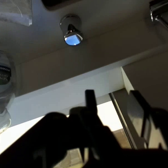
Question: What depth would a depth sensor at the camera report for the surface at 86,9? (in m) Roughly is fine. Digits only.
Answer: 0.43

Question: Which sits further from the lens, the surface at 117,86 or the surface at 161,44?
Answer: surface at 117,86

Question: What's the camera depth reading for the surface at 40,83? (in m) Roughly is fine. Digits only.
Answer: 0.44

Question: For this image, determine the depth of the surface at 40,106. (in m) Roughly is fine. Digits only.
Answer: 0.48

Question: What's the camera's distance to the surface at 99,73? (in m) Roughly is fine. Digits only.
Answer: 0.43

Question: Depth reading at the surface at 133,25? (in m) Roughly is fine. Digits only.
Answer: 0.48

